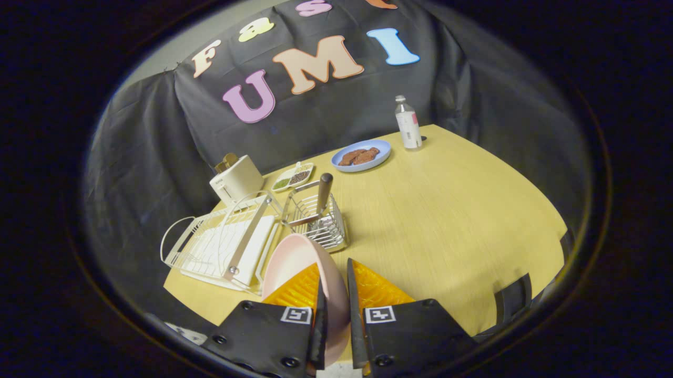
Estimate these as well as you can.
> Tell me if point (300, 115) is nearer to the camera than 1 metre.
yes
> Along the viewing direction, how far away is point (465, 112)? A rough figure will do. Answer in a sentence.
The range from the camera to point (465, 112) is 0.55 metres.
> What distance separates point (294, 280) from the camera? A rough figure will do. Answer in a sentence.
Along the camera's viewing axis, point (294, 280) is 0.11 metres out.
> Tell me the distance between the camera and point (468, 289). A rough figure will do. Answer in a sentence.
From where the picture was taken, point (468, 289) is about 0.13 metres away.
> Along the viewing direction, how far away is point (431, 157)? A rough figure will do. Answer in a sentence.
The distance between the lens and point (431, 157) is 0.42 metres.
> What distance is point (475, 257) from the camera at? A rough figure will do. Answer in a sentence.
From the look of it, point (475, 257) is 0.16 metres from the camera.
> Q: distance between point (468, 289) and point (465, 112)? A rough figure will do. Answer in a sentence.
Measured point to point, point (468, 289) and point (465, 112) are 0.84 metres apart.
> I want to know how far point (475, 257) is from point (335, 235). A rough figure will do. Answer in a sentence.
The distance from point (475, 257) to point (335, 235) is 0.21 metres.
